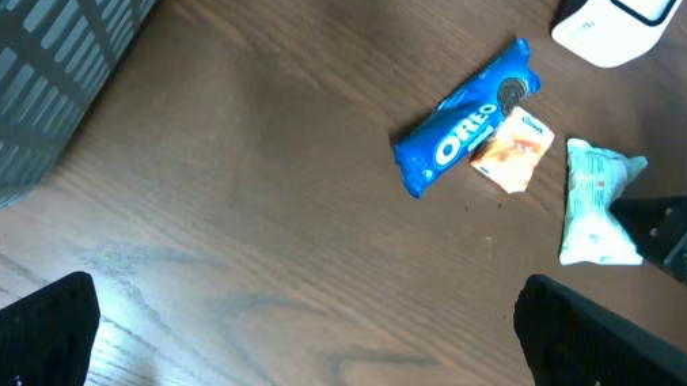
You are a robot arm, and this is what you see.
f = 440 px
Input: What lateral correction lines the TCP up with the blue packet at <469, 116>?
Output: right by 15.4 cm
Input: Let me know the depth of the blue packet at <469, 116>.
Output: 41.1 cm
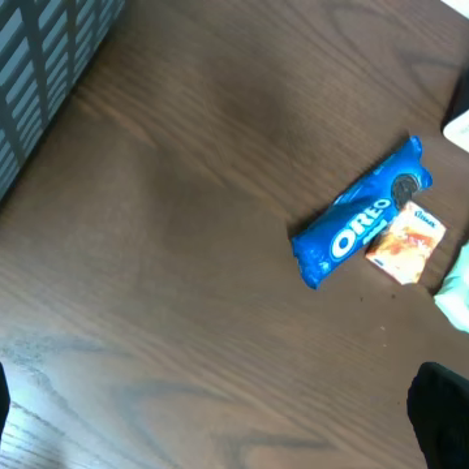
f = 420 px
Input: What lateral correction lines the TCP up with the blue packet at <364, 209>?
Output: right by 15.4 cm
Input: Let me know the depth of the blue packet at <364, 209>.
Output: 41.2 cm
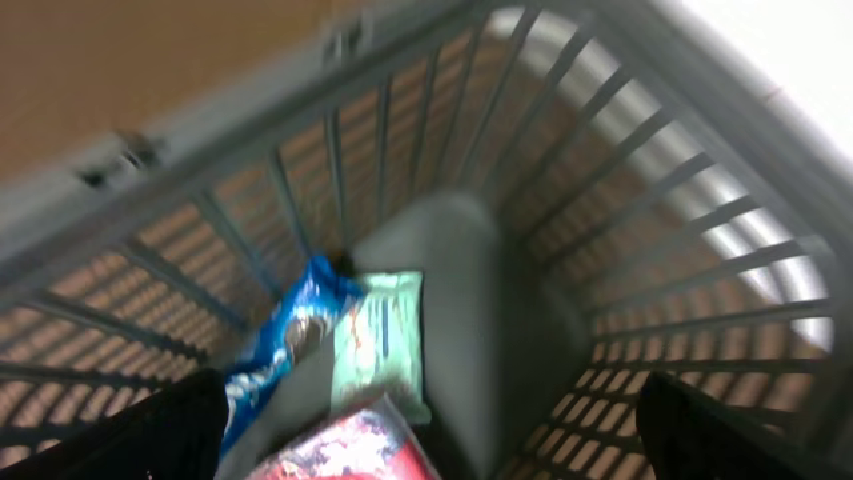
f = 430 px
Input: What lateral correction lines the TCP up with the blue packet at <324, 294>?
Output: left by 8.6 cm
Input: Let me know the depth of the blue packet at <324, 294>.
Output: 35.4 cm
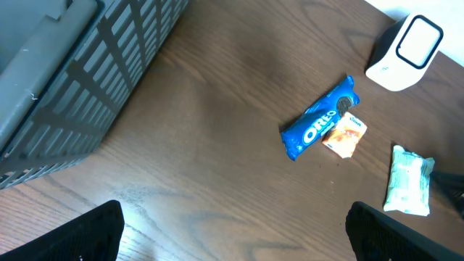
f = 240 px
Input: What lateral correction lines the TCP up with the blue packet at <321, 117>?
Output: right by 15.4 cm
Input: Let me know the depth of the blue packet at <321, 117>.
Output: 41.1 cm
